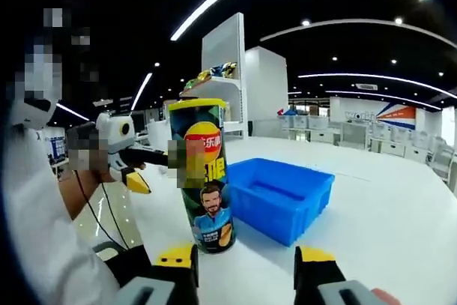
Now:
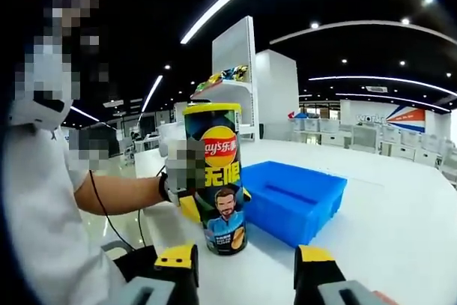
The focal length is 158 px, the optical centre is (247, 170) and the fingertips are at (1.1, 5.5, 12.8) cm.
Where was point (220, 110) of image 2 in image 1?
[204, 105]
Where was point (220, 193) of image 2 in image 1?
[205, 190]
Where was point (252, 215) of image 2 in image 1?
[239, 212]
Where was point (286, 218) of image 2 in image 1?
[274, 214]
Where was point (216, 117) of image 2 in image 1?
[201, 112]
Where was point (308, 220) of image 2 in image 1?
[296, 216]
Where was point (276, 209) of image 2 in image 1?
[263, 205]
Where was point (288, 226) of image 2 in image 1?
[275, 222]
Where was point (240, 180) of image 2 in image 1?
[226, 177]
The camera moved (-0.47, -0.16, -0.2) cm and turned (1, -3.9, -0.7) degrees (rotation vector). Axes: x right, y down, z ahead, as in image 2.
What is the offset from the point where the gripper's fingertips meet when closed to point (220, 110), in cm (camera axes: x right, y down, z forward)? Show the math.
Same point in image 1: (204, 105)
Lens distortion: small
Corrected for the turn = (204, 105) rotated by (-1, 3.9, 0.7) degrees = (216, 109)
Parallax in x = 216 − 220 = -4 px, too small to triangulate
Estimated depth ≈ 15.2 cm
Right of the camera ≈ -2.8 cm
Down from the camera ≈ -6.2 cm
From the fingertips = (right, down, depth) − fingertips = (-2.8, -6.2, 15.2) − (1.1, 5.5, 12.8) = (-3.9, -11.7, 2.4) cm
Between the fingers? no
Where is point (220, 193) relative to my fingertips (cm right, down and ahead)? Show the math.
Same point in image 1: (205, 190)
Lens distortion: small
Corrected for the turn = (205, 190) rotated by (-1, 3.9, 0.7) degrees = (216, 192)
Parallax in x = 216 − 220 = -4 px, too small to triangulate
Estimated depth ≈ 17.9 cm
Right of the camera = (x − centre x) × depth / focal length = (220 − 247) × 17.9 / 158 = -3.1 cm
Down from the camera = (y − centre y) × depth / focal length = (193 − 170) × 17.9 / 158 = 2.6 cm
From the fingertips = (right, down, depth) − fingertips = (-3.1, 2.6, 17.9) − (1.1, 5.5, 12.8) = (-4.2, -2.9, 5.1) cm
Between the fingers? no
